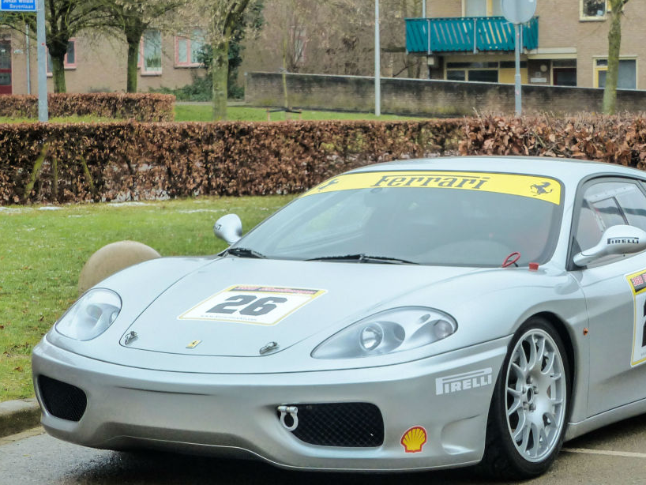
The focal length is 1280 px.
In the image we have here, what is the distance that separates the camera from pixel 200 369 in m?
4.96

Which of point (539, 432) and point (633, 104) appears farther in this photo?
point (633, 104)

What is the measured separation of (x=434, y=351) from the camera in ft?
16.2

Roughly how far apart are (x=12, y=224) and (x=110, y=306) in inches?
410

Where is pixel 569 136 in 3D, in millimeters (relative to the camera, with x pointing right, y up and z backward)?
(1944, 838, -10002)

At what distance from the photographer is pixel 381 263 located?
227 inches

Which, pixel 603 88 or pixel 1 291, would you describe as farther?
pixel 603 88

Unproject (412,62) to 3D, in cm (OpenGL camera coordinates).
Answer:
(387, 779, -5517)

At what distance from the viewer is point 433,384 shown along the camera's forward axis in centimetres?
488

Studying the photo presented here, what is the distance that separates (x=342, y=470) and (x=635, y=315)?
1.91 meters

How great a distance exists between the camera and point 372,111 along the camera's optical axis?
4501 centimetres

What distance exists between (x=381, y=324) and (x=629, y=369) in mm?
1593

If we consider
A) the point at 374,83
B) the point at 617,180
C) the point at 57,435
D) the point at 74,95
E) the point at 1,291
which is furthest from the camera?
the point at 374,83

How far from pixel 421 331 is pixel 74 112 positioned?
111 ft

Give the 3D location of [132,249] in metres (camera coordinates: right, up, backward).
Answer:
(-1.48, -0.05, -9.96)

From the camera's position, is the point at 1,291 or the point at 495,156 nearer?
the point at 495,156

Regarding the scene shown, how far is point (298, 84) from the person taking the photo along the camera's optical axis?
46.0 meters

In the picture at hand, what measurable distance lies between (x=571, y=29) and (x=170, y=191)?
2843cm

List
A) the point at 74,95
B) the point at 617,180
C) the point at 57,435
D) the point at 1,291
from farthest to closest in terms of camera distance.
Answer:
the point at 74,95, the point at 1,291, the point at 617,180, the point at 57,435

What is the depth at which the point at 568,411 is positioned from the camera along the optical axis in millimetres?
5645

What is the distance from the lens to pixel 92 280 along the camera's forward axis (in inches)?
383

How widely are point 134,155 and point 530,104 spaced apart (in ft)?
75.5

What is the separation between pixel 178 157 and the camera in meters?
20.5
